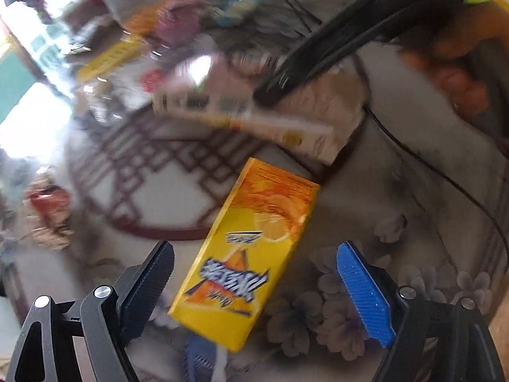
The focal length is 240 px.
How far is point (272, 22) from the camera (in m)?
0.330
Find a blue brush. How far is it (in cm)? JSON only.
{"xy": [198, 370], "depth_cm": 15.7}
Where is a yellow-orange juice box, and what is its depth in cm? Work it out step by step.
Location: (252, 246)
Opposite edges: (208, 233), (282, 273)
Size in pixels = √((282 - 208)² + (273 - 233)²) = 84 px
Physical size ≈ 5.9 cm
Depth = focal length · physical size / size in pixels = 240 · 5.9 / 84 = 16.9 cm
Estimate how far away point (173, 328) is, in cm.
17.3
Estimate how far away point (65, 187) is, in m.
0.240
